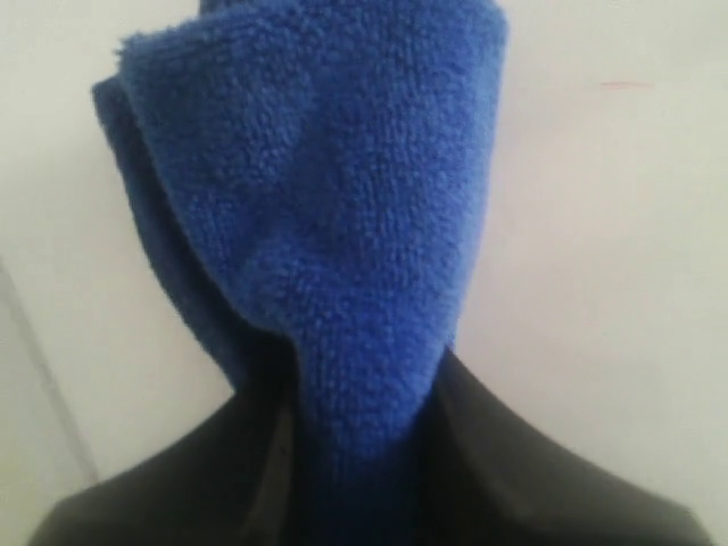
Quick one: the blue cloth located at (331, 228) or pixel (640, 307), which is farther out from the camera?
pixel (640, 307)
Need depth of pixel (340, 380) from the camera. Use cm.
8.8
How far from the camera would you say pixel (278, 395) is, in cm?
9.1
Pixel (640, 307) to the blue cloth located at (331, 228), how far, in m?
0.080
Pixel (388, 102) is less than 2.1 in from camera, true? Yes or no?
No
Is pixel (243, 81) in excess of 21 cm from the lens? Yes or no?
No
